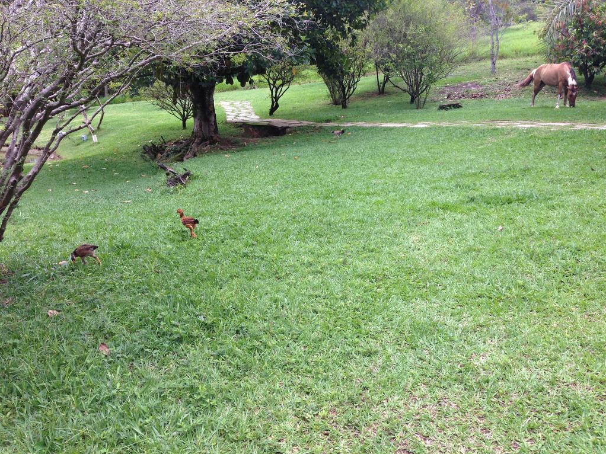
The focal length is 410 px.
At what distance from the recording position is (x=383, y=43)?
17.5 metres

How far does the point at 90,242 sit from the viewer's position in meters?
4.52

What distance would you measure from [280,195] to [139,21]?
280 centimetres

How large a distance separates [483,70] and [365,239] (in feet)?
77.8

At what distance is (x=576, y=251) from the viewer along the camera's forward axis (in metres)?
3.56

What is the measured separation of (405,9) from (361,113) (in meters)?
4.76

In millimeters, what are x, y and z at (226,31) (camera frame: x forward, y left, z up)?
(5985, 1115, 2858)

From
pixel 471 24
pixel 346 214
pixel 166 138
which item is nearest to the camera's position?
pixel 346 214

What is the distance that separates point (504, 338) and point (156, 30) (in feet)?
15.4

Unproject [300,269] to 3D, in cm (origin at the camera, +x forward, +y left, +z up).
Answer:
(373, 2, -39)

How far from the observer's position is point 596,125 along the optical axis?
9.20 meters

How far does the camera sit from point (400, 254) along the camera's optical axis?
12.7 ft

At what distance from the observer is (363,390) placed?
2310mm

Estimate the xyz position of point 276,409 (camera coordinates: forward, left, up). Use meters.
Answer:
(2.21, 0.14, -0.98)

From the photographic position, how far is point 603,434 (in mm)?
1927

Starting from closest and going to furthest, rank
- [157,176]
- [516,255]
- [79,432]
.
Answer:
[79,432] → [516,255] → [157,176]

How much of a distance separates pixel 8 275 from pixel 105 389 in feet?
6.91

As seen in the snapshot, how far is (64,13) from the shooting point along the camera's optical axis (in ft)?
12.5

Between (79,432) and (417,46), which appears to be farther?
(417,46)

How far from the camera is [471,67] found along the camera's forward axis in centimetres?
2522

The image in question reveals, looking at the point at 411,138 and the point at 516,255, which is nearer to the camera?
the point at 516,255

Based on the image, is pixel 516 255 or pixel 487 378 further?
pixel 516 255

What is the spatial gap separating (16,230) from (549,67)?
1559 cm
